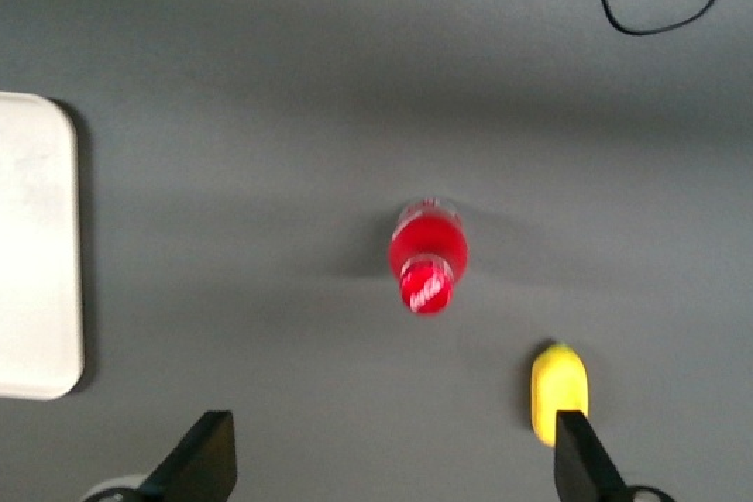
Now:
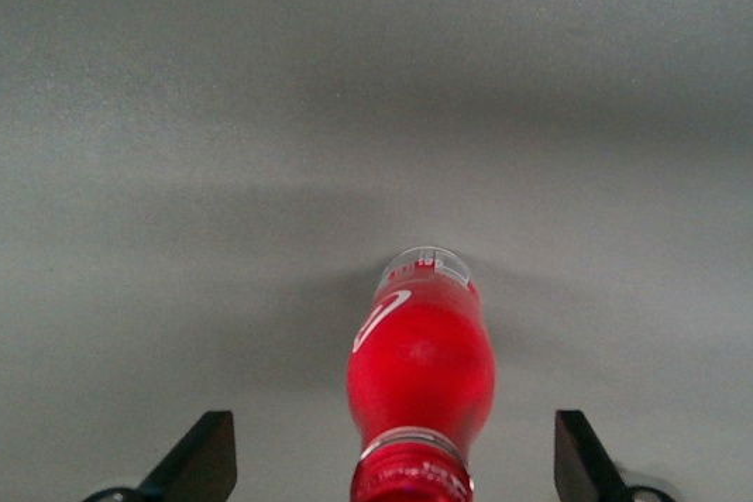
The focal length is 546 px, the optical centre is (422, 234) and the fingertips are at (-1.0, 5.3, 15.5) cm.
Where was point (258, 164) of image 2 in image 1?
[322, 141]
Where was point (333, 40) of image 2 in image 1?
[371, 63]
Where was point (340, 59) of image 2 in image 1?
[376, 76]
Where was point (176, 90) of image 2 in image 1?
[270, 94]
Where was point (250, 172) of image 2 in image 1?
[315, 147]
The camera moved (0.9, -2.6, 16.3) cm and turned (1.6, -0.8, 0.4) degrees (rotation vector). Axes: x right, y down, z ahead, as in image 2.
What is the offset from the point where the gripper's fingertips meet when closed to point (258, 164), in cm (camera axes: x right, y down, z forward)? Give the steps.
In image 1: (322, 141)
Lens distortion: small
With the camera's turn undone = (322, 141) rotated by (-1.6, 0.8, -0.4) degrees = (330, 157)
Disparity in x = 330 − 258 = 72 px
Pixels from centre = 330 − 422 = -92 px
Depth = (focal length × move right − pixels from centre × move ahead) / disparity = (546 × 0.9 − (-92) × 16.3) / 72 = (491.4 − (-1499.6)) / 72 = 1991 / 72 = 27.7 cm
Right of the camera = (x − centre x) × depth / focal length = (258 − 422) × 27.7 / 546 = -8.3 cm
Down from the camera = (y − centre y) × depth / focal length = (164 − 234) × 27.7 / 546 = -3.6 cm
From the fingertips = (right, down, depth) − fingertips = (-8.3, -3.6, 27.7) − (-1.0, 5.3, 15.5) = (-7.3, -8.9, 12.2) cm
Between the fingers? no
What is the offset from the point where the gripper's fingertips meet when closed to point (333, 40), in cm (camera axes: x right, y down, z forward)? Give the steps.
In image 1: (371, 63)
Lens distortion: small
With the camera's turn undone = (371, 63) rotated by (-1.6, 0.8, -0.4) degrees = (378, 80)
Disparity in x = 378 − 333 = 45 px
Pixels from centre = 378 − 422 = -44 px
Depth = (focal length × move right − pixels from centre × move ahead) / disparity = (546 × 0.9 − (-44) × 16.3) / 45 = (491.4 − (-717.2)) / 45 = 1208.6 / 45 = 26.9 cm
Right of the camera = (x − centre x) × depth / focal length = (333 − 422) × 26.9 / 546 = -4.4 cm
Down from the camera = (y − centre y) × depth / focal length = (40 − 234) × 26.9 / 546 = -9.6 cm
From the fingertips = (right, down, depth) − fingertips = (-4.4, -9.6, 26.9) − (-1.0, 5.3, 15.5) = (-3.4, -14.9, 11.4) cm
Between the fingers? no
